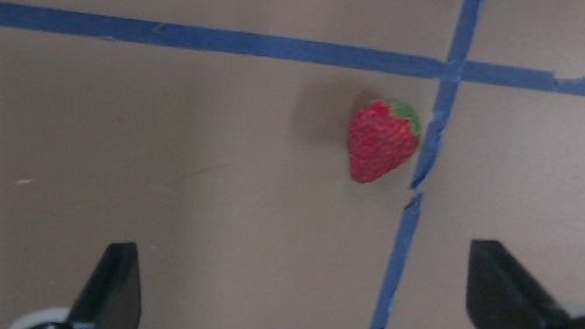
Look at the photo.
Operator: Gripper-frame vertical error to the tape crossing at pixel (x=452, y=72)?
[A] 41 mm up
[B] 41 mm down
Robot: A
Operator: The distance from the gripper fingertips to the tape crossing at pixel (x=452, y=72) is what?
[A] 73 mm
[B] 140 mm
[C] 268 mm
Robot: B
